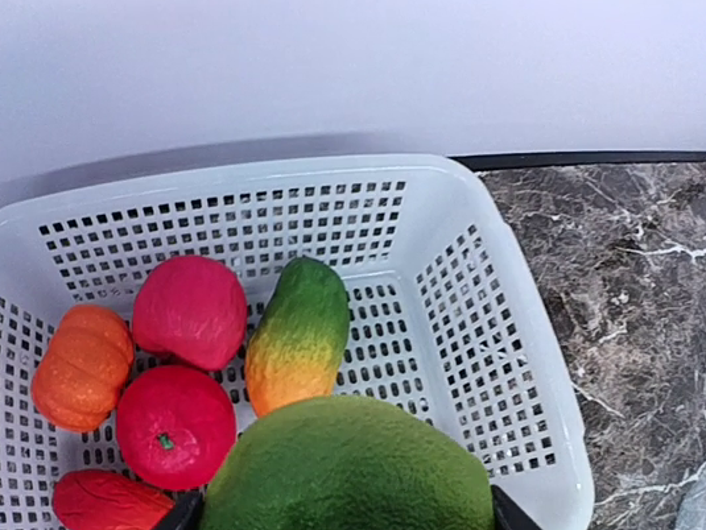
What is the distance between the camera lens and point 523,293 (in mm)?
261

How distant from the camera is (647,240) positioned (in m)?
0.459

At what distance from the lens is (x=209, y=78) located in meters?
0.307

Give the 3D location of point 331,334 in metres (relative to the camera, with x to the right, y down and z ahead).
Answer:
(-0.013, 0.043, 0.281)

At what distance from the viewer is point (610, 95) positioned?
44.3cm

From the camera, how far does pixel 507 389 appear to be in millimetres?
264

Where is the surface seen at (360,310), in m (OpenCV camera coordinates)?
(0.006, 0.035, 0.351)

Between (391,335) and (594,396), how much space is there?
19.6 cm

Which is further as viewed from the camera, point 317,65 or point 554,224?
point 554,224

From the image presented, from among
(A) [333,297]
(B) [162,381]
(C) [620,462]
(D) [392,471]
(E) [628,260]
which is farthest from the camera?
(E) [628,260]

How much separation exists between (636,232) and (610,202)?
48 mm

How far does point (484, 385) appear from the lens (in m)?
0.283

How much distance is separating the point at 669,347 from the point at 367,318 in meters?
0.330

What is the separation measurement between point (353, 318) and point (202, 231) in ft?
0.429

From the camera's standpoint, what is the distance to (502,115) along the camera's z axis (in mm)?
434

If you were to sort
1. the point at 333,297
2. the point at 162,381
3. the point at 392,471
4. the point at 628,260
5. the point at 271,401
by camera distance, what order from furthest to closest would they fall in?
the point at 628,260, the point at 333,297, the point at 271,401, the point at 162,381, the point at 392,471

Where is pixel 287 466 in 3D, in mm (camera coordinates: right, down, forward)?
(-11, 35, 74)

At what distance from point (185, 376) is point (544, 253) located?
0.340m

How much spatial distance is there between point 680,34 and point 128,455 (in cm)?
63.0

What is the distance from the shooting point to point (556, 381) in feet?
0.776

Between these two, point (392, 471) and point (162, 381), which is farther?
point (162, 381)

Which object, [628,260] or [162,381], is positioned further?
[628,260]

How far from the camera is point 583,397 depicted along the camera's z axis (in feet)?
1.145
